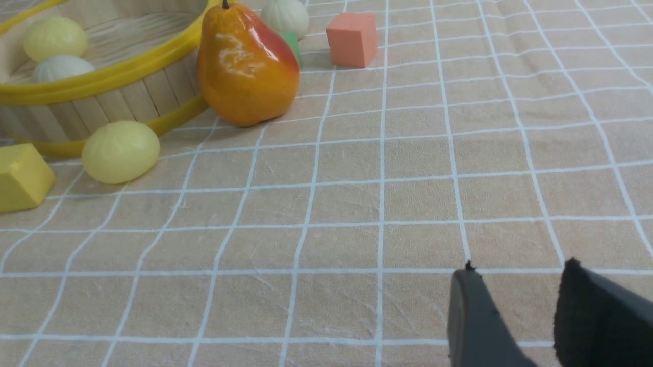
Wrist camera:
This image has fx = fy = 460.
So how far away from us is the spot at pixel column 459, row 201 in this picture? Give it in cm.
29.2cm
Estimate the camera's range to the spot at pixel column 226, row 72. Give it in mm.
344mm
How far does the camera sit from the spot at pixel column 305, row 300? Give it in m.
0.255m
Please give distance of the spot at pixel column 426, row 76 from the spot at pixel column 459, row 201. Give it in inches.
6.1in
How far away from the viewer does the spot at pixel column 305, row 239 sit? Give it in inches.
11.3in
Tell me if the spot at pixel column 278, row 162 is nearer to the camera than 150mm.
no
